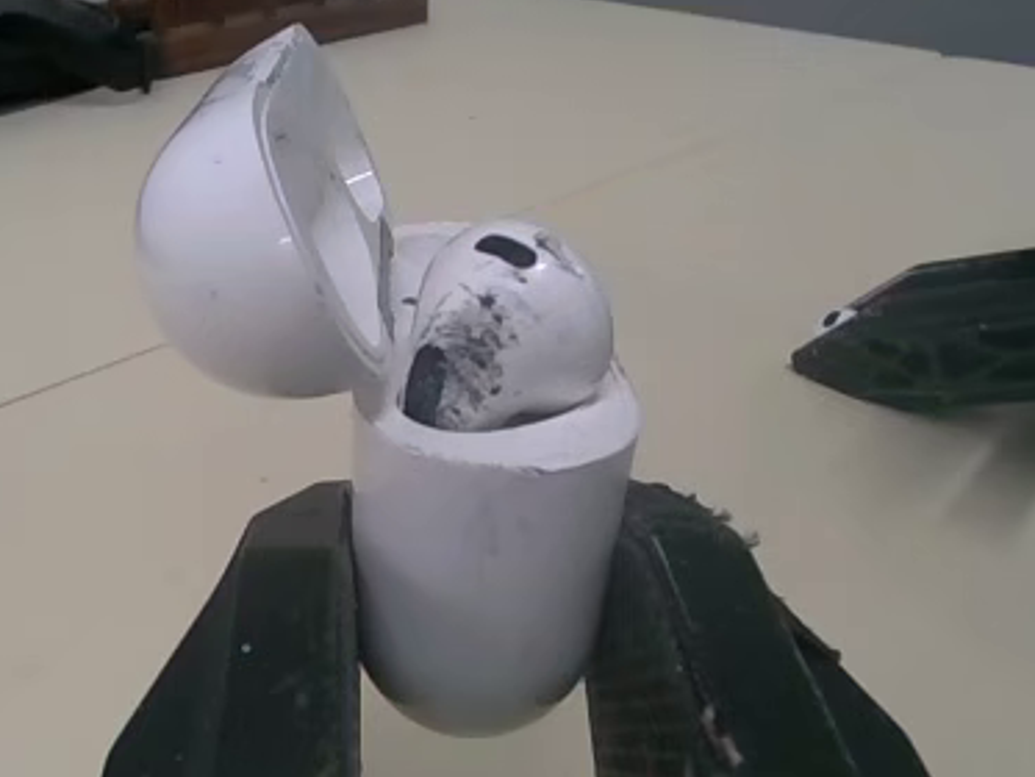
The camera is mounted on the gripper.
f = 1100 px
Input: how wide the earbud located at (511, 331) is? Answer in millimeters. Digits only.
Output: 13
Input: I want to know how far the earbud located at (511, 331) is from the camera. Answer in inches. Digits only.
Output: 2.8
